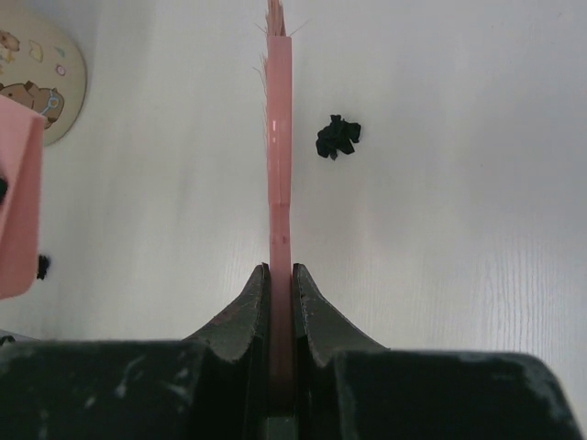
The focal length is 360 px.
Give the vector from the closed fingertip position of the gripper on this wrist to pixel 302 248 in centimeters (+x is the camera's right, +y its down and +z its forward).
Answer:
(1.4, 1.1, 28.7)

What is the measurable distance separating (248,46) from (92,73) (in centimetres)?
29.4

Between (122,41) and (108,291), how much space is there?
0.397m

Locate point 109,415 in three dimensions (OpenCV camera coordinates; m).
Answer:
(-0.016, 0.017, 0.030)

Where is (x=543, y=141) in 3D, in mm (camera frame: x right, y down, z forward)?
(248, -81, 353)

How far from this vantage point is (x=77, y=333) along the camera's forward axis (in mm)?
560

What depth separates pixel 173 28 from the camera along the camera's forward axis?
0.536 m

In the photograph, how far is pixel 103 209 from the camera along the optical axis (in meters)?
0.560

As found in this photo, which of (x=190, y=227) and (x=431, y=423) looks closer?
(x=431, y=423)

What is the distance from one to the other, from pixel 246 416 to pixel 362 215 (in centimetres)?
36.4

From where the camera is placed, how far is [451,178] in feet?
1.250

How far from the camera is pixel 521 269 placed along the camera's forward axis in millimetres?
352

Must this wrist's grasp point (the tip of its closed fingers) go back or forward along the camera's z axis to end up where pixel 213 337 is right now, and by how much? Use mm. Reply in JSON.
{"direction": "back", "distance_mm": 71}

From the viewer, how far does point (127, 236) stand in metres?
0.538

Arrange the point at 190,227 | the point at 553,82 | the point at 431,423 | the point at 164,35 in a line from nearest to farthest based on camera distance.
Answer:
the point at 431,423 → the point at 553,82 → the point at 190,227 → the point at 164,35

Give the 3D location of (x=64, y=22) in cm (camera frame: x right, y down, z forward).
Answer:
(-40.3, -35.4, 62.6)

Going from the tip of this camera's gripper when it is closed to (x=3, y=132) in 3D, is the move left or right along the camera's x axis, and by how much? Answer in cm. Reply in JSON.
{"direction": "left", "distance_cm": 14.9}

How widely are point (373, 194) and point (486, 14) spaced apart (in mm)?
226

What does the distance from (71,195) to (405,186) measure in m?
0.527

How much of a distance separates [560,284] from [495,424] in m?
0.392

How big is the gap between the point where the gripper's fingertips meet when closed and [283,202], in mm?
29

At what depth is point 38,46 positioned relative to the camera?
0.508 meters

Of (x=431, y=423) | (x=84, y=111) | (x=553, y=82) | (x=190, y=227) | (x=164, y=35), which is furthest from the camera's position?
(x=84, y=111)

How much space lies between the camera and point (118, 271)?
0.539m

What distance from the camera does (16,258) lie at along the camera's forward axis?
0.203 meters

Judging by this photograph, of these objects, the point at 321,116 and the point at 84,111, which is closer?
the point at 321,116

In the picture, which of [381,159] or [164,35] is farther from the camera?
[164,35]
